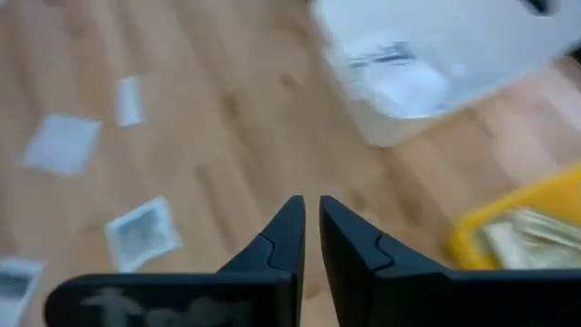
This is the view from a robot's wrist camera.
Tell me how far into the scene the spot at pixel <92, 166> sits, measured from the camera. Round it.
30 cm

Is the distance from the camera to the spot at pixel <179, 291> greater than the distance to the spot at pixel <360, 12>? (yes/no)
no

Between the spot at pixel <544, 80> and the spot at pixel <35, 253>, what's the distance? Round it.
53 cm

